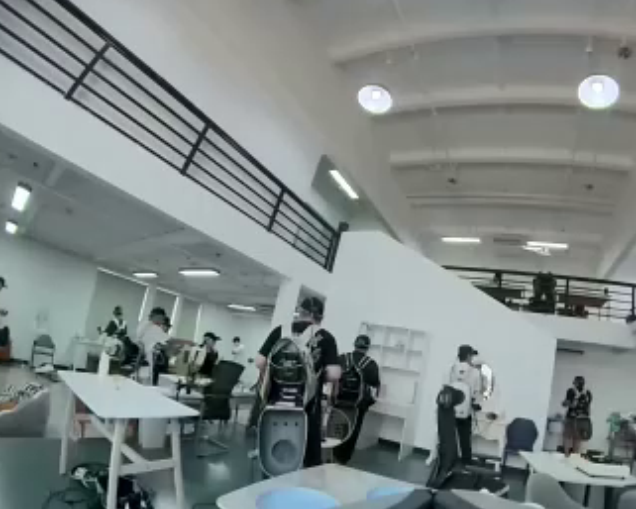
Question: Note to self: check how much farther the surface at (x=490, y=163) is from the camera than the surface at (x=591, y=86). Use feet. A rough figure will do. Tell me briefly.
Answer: Close to 10 feet.

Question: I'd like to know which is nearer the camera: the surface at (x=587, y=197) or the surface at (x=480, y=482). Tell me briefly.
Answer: The surface at (x=480, y=482) is closer.

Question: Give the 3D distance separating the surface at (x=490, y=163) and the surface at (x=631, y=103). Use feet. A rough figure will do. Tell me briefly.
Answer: ~10 feet

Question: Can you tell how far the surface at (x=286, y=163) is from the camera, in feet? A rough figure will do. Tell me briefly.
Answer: Estimated at 17 feet.

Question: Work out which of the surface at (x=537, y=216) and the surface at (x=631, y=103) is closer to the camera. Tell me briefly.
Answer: The surface at (x=631, y=103), it seems.

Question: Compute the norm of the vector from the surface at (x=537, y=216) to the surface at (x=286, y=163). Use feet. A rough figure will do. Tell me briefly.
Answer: About 20 feet.

